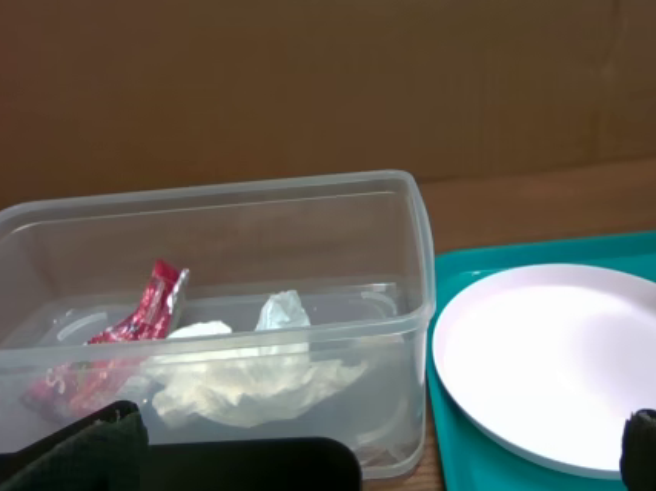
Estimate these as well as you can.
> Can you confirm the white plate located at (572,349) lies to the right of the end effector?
yes
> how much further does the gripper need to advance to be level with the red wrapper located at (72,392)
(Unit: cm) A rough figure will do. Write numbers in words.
eleven centimetres
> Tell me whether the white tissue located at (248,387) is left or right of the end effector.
left
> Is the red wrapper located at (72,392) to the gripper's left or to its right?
left
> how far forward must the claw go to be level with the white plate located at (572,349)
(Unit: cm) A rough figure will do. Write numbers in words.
twenty centimetres
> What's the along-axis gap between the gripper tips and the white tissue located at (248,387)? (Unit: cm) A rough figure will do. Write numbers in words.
twelve centimetres
